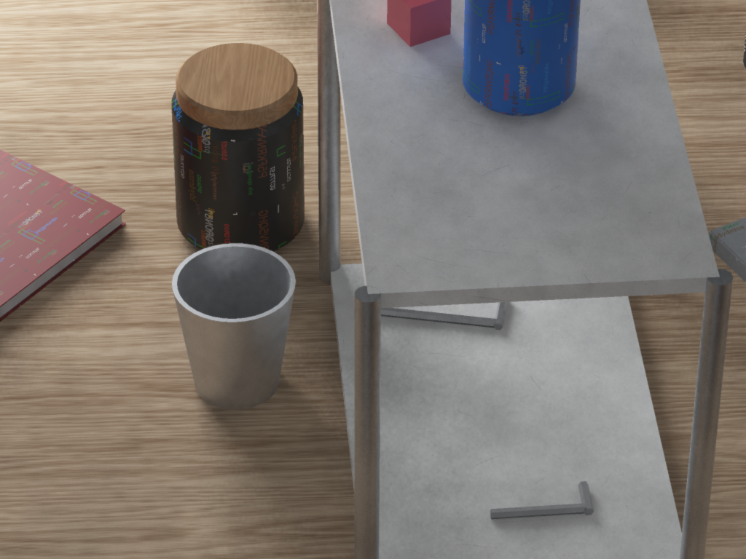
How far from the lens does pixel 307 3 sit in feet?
7.259

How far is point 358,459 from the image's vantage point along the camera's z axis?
1674 mm

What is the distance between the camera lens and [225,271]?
1.881 meters

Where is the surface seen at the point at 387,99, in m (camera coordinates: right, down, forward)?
(0.008, -0.101, 1.739)

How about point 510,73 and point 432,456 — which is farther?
point 432,456

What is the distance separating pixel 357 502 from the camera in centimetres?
169.6

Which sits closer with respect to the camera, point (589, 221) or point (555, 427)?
point (589, 221)

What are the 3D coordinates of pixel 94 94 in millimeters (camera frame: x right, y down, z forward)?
(-192, -128, 2126)

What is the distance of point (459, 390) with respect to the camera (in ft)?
6.156

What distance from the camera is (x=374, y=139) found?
5.609ft

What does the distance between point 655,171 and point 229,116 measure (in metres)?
0.333

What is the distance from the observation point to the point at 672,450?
185.1cm

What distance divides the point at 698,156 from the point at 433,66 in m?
0.364

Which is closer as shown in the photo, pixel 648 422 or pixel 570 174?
pixel 570 174

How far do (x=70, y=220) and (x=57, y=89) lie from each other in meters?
0.163

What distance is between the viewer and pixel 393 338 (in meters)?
1.914

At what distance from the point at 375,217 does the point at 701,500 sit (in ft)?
0.804
